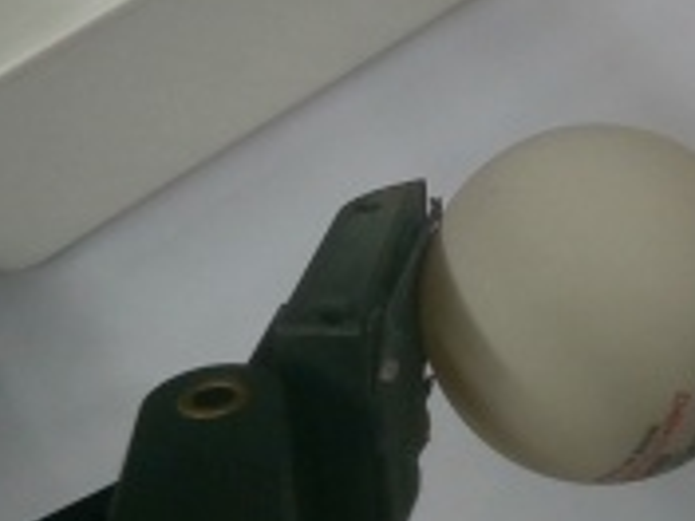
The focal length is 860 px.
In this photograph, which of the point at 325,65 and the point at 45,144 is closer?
the point at 45,144

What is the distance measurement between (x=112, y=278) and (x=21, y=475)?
0.067 metres

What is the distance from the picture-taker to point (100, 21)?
23.2 centimetres

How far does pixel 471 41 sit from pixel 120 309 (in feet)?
0.513

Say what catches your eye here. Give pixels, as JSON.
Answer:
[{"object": "cream ball", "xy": [598, 301]}]

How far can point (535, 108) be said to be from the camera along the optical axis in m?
0.301

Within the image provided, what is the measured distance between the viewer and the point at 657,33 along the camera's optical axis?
0.989 ft

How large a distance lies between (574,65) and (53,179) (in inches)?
7.03

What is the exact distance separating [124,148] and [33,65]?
5.3 centimetres

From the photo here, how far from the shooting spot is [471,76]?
311 millimetres

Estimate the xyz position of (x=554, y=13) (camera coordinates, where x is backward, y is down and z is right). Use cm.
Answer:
(-31.3, -9.4, 7.8)

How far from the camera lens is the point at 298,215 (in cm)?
30.6

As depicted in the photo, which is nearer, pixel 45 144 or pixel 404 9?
pixel 45 144

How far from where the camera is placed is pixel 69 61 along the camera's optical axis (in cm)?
23.9

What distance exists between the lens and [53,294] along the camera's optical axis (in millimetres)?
315

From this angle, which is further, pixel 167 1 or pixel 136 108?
pixel 136 108

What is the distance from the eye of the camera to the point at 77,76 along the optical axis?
0.245 metres

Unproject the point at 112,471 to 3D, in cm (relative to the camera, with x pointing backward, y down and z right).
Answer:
(-28.9, 6.6, -7.1)
